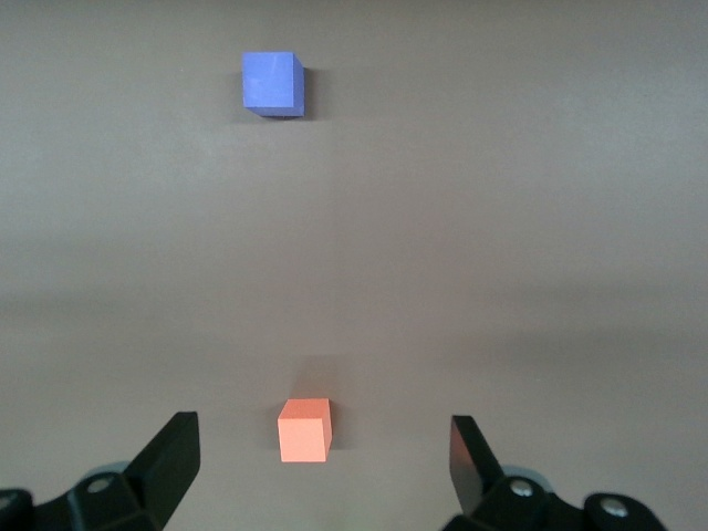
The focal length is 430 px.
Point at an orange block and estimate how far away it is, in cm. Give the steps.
Location: (303, 420)
Edge pixels: (304, 399), (304, 461)
Span in pixels = 461 - 399 = 62 px
Physical span ≈ 8.1 cm
Depth = focal length * physical span / span in pixels = 430 * 8.1 / 62 = 56.2 cm
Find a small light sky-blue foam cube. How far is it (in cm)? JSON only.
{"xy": [273, 74], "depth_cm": 48.6}
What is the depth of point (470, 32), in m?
0.521
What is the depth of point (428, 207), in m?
0.560
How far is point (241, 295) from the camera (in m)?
0.599
